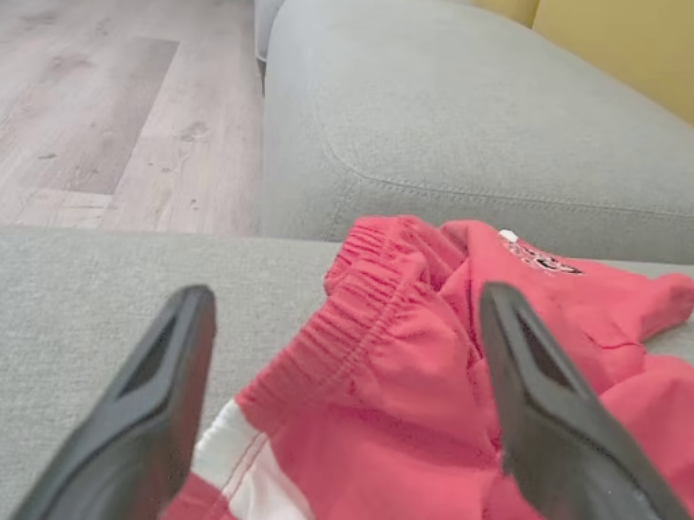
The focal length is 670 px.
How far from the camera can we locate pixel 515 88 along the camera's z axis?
0.801 m

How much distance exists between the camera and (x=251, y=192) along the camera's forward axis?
1279 mm

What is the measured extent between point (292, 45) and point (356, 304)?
95.1 cm

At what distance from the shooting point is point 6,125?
4.449 ft

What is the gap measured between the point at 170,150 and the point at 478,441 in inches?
51.41

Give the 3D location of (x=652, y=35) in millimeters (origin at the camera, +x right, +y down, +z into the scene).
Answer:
(506, -372, 1094)

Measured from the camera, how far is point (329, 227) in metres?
0.599

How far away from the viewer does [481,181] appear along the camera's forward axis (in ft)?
1.987

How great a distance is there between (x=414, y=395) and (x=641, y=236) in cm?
52.6

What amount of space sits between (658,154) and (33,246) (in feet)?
2.026

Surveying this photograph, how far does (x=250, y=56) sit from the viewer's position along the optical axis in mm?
2174

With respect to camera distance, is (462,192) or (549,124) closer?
(462,192)

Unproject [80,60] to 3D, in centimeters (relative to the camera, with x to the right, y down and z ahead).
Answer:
(-73.6, -55.3, 181.9)

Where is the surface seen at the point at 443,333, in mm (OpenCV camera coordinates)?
(26, 19, 177)

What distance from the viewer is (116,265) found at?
0.331 metres

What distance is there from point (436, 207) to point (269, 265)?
0.267m

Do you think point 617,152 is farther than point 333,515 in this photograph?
Yes

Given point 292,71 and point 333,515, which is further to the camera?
point 292,71

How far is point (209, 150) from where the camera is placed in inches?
55.84

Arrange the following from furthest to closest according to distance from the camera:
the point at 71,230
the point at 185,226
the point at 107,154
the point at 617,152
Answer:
the point at 107,154 → the point at 185,226 → the point at 617,152 → the point at 71,230

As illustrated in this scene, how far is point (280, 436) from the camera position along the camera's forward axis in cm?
17.9

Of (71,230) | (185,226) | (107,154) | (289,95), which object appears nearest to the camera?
(71,230)

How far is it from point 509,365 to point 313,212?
1.750ft
